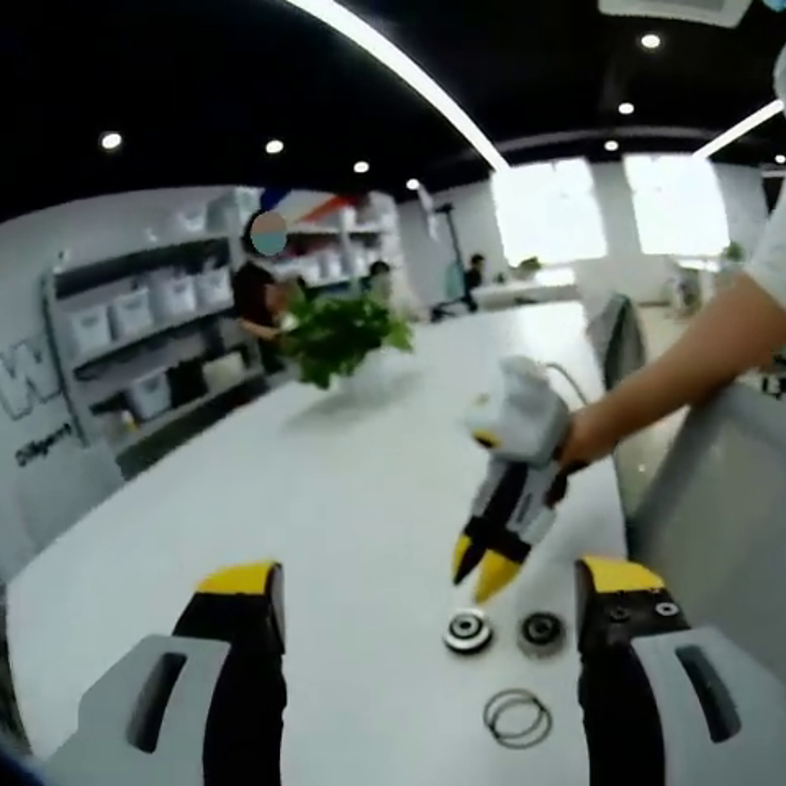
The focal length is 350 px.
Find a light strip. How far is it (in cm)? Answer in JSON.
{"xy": [459, 115], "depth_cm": 244.4}
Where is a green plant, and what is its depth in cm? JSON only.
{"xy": [338, 331], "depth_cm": 81.2}
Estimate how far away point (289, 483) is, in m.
0.59
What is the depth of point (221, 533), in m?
0.47
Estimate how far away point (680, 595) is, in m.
0.20
